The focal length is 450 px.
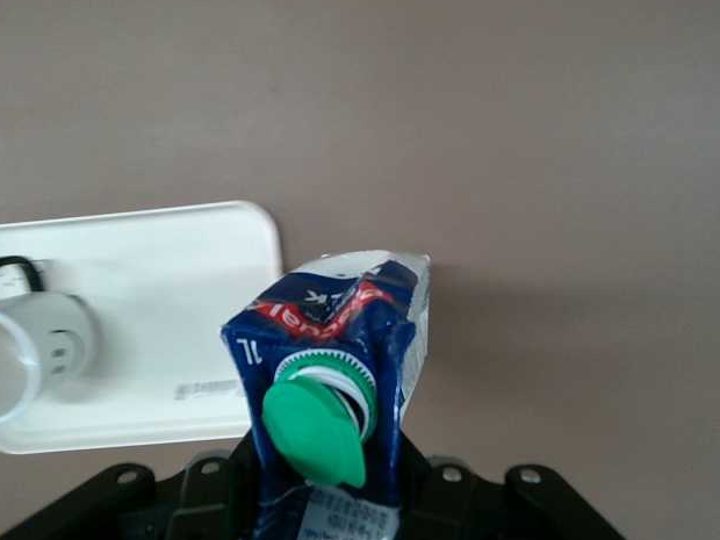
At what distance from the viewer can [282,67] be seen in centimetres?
38.8

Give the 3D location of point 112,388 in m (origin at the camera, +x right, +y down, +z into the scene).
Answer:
(-0.241, 0.115, 0.435)

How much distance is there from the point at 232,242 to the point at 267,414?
0.305 metres

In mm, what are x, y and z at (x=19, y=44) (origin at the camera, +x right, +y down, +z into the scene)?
(-296, -196, 388)

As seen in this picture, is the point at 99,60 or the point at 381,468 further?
the point at 99,60

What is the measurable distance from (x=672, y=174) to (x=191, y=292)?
44.9 centimetres

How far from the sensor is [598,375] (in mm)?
427

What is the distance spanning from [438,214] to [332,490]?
12.34 inches

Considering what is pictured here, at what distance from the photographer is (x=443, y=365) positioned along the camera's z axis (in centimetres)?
42.8

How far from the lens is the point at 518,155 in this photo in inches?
15.60

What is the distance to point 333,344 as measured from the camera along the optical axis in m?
0.128

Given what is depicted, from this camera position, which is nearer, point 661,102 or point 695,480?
point 661,102

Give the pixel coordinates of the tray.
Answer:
(162, 280)

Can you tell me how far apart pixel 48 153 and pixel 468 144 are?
377 millimetres

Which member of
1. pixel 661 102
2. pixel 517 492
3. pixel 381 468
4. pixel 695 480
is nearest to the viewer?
pixel 517 492

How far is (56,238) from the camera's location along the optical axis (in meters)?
0.412

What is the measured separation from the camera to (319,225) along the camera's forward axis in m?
0.409

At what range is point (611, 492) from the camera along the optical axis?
447 mm
